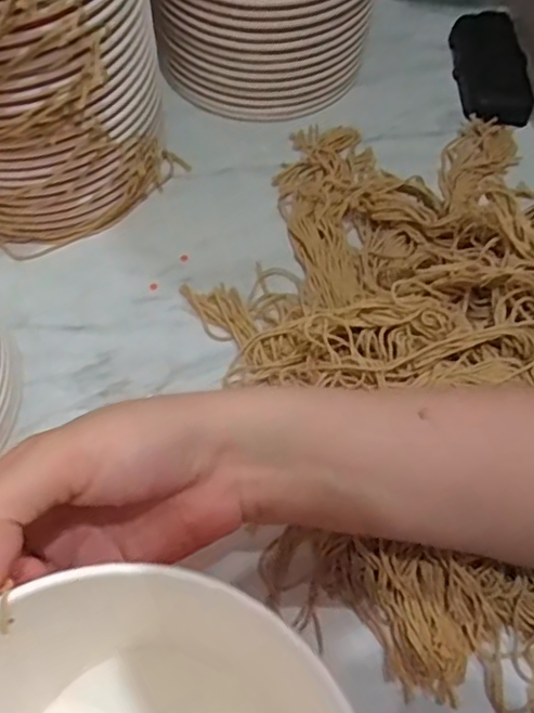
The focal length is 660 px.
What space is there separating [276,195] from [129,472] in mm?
283

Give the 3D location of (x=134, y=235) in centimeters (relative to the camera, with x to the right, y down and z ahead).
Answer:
(-8.9, -8.1, 44.9)

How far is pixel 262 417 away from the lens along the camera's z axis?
0.847ft

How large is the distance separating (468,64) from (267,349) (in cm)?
30.0

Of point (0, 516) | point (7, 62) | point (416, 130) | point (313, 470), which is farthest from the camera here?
point (416, 130)

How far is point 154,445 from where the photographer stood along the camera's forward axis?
0.237 meters

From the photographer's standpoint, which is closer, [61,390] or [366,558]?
[366,558]

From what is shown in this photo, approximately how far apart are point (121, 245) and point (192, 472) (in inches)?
9.34

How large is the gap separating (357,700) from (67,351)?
10.01 inches

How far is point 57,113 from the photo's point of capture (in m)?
0.358

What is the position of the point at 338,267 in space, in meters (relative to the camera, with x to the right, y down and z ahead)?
(0.047, -0.058, 0.430)

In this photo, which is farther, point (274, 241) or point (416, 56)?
point (416, 56)

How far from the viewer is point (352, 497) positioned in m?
0.274

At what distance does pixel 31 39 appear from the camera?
0.324 metres

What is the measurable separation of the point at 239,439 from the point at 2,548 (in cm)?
9.0

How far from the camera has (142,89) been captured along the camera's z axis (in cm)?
41.1

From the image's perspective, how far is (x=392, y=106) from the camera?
51.6cm

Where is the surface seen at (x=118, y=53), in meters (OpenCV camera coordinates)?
(-0.082, -0.168, 0.372)

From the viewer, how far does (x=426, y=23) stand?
552 millimetres

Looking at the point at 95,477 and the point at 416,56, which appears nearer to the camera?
the point at 95,477

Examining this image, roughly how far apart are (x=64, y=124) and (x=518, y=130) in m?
0.337

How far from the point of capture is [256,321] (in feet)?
1.363

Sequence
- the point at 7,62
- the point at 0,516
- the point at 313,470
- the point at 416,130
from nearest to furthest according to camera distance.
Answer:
the point at 0,516 < the point at 313,470 < the point at 7,62 < the point at 416,130
